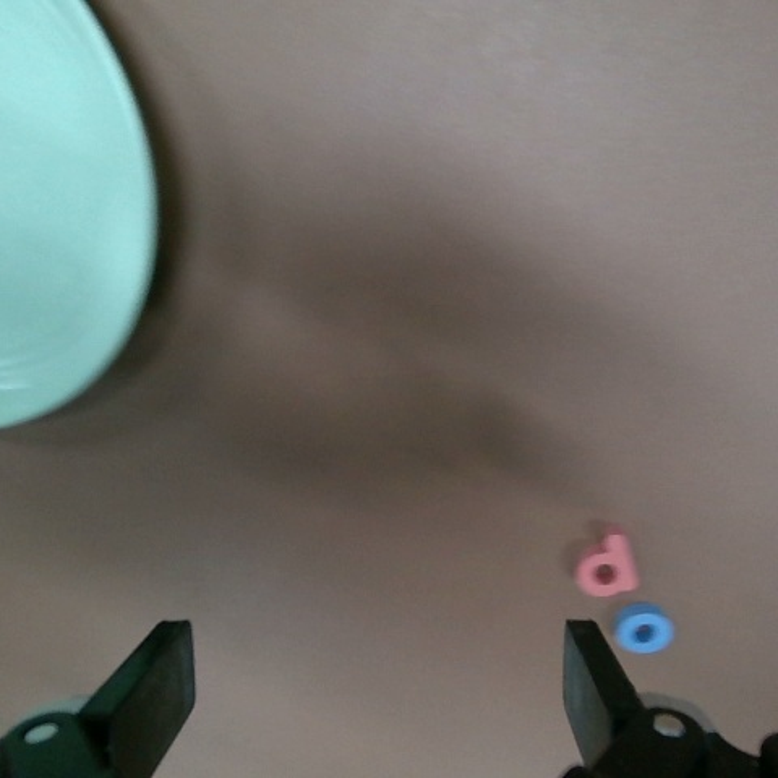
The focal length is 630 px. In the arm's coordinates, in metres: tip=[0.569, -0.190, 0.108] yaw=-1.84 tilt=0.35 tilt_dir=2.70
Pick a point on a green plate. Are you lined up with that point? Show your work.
Green plate: at (28, 179)
Going straight down, the gripper lands at: (410, 431)
Gap right in the picture: about -0.136 m
Gap up in the picture: about 0.106 m
Picture right, in the arm's axes = (cos(yaw), sin(yaw)) = (cos(-1.84), sin(-1.84)) = (-0.266, -0.964)
Picture up, in the arm's axes = (-sin(yaw), cos(yaw)) = (0.964, -0.266)
Move = gap right * picture right + gap up * picture up = -0.136 * (-0.266, -0.964) + 0.106 * (0.964, -0.266) = (0.138, 0.103) m
Target = tip + move = (0.569, -0.190) + (0.138, 0.103) = (0.707, -0.087) m
Distance to move = sqrt(0.138^2 + 0.103^2) = 0.172 m
Lined up (within 0.02 m)? 0.172 >= 0.02, so no
